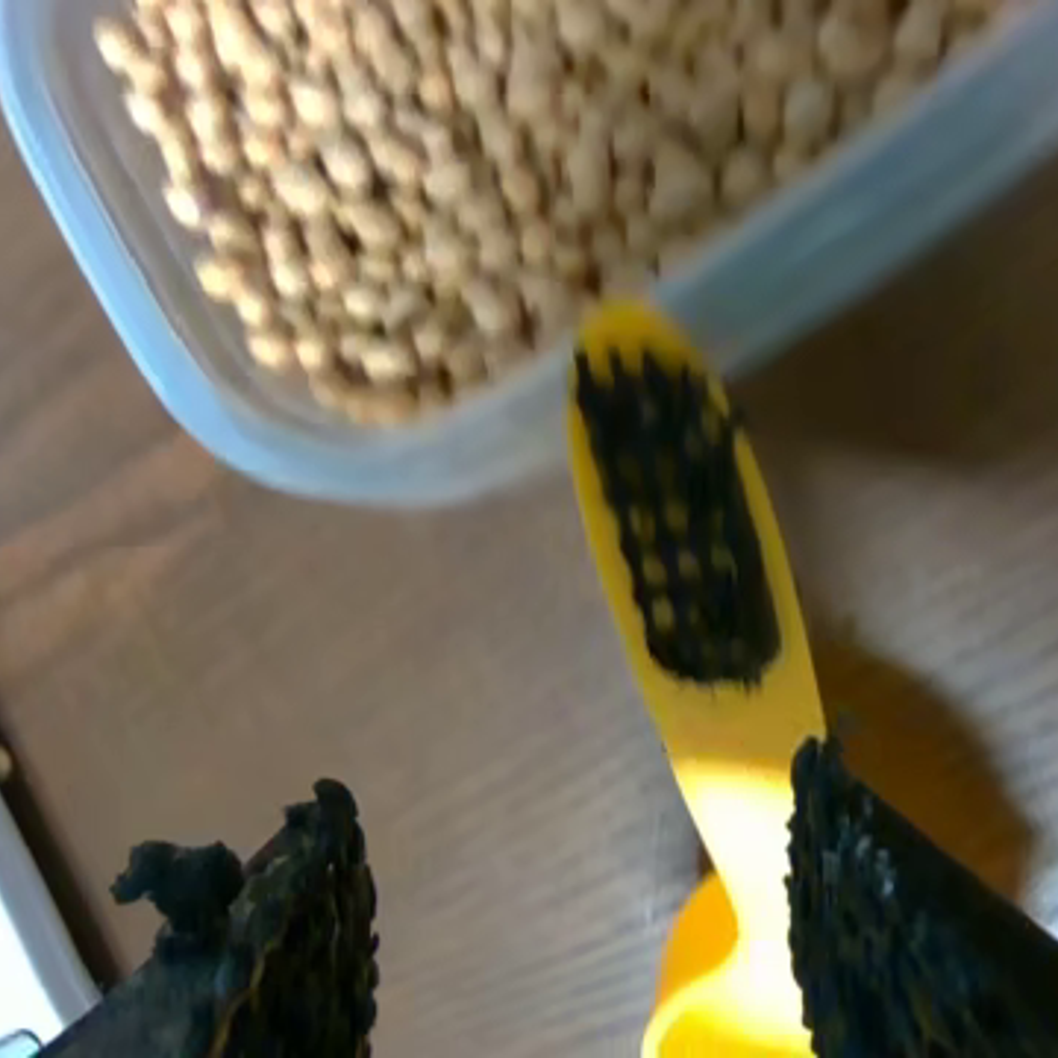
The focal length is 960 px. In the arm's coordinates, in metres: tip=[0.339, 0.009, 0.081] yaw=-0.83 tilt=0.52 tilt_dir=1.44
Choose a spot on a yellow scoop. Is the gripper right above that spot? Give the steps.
Yellow scoop: at (736, 724)
Spot straight below the gripper: (718, 690)
Offset right in the picture ~ 0.014 m
Offset up in the picture ~ 0.011 m (as if seen from straight overhead; perspective puts the point's pixel below the landing spot)
Picture right, in the arm's axes = (cos(yaw), sin(yaw)) = (cos(-0.83), sin(-0.83)) = (0.675, -0.738)
Picture up, in the arm's axes = (-sin(yaw), cos(yaw)) = (0.738, 0.675)
Move = offset right * picture right + offset up * picture up = 0.014 * (0.675, -0.738) + 0.011 * (0.738, 0.675) = (0.018, -0.003) m
Goal = tip + move = (0.339, 0.009) + (0.018, -0.003) = (0.357, 0.006) m
Length of the move = sqrt(0.018**2 + (-0.003)**2) = 0.018 m
Lined up (within 0.02 m)? 0.018 < 0.02, so yes
